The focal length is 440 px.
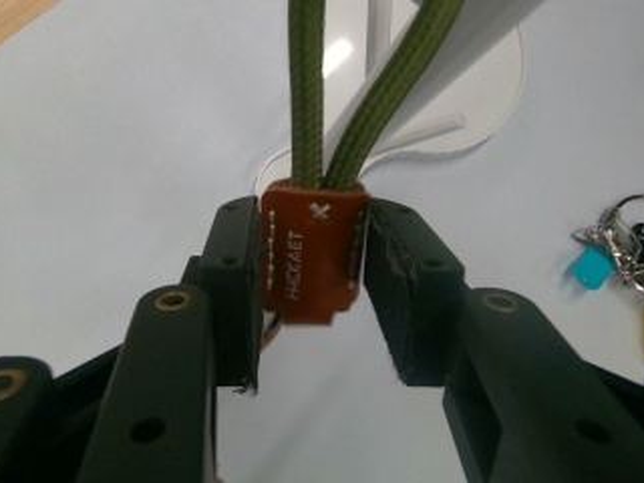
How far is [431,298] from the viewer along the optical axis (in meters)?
0.080

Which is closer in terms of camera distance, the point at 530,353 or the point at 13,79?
the point at 530,353

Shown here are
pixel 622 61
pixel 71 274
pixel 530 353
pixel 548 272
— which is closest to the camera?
pixel 530 353

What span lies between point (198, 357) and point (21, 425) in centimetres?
2.3

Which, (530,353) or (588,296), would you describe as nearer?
(530,353)

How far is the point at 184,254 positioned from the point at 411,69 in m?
0.201

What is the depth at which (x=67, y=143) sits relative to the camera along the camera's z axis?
24.6 cm

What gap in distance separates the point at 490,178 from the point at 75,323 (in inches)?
11.34

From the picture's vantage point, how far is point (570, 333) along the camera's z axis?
325 mm

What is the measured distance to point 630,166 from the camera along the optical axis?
361mm

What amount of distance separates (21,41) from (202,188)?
0.458 feet

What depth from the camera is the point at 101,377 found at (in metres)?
0.070

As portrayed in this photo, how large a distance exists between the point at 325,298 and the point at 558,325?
0.275 m

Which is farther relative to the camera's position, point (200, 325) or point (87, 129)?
point (87, 129)

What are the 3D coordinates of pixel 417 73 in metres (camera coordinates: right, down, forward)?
(0.019, -0.033, 0.088)

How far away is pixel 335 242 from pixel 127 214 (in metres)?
0.190

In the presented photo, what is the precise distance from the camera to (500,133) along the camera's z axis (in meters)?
0.331

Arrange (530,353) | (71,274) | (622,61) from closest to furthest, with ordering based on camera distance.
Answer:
(530,353) → (71,274) → (622,61)

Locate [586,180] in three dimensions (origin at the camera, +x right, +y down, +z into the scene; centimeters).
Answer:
(20.0, -4.7, 34.7)

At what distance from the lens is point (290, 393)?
0.263 meters

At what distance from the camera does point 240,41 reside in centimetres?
28.5

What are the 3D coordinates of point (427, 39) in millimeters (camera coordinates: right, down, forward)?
(20, -39, 86)

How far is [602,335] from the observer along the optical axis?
333 mm
